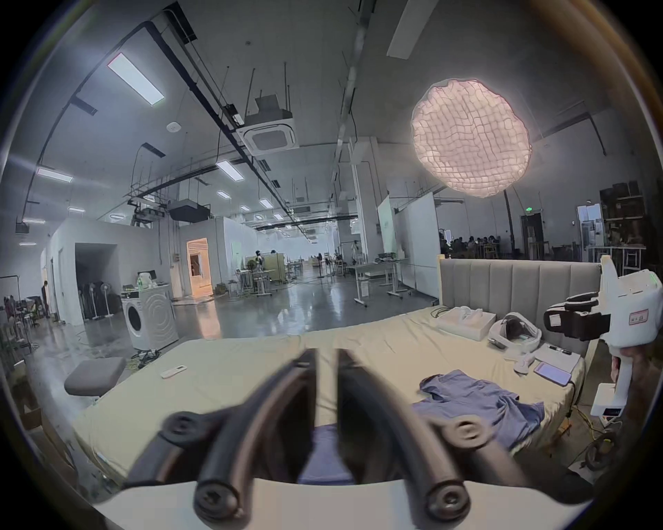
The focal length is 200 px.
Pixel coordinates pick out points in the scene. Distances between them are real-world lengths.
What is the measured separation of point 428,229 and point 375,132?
4863 millimetres

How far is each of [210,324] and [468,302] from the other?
3.901 metres

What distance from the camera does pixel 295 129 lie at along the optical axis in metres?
2.906

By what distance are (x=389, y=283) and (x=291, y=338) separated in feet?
14.318

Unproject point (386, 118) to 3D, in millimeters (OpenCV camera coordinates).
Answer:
(1726, -4651, 4872)

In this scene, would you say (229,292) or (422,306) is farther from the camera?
(229,292)

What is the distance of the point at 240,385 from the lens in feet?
2.105

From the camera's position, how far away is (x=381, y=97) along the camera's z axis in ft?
12.992

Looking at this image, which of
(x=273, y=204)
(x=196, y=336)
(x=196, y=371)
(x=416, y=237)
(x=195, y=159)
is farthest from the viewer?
(x=273, y=204)

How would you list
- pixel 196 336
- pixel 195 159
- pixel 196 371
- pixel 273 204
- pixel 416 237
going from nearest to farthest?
pixel 196 371 → pixel 196 336 → pixel 416 237 → pixel 195 159 → pixel 273 204

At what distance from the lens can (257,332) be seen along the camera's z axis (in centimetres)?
266.0

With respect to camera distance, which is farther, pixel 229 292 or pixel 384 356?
pixel 229 292

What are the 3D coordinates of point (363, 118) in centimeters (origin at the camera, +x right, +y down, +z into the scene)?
(99.3, -459.9, 496.0)

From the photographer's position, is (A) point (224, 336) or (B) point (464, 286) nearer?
(B) point (464, 286)

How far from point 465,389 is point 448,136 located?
135.5cm

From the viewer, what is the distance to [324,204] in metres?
7.966

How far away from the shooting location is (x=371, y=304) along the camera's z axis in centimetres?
348.9

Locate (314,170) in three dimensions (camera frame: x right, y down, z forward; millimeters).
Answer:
(-721, -3982, 7587)

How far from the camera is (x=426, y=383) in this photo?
528mm

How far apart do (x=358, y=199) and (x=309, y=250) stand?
2.721 metres

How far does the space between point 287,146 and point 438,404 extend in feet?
14.056

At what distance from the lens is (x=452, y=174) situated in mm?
1138

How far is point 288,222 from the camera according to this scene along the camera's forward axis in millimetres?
7561
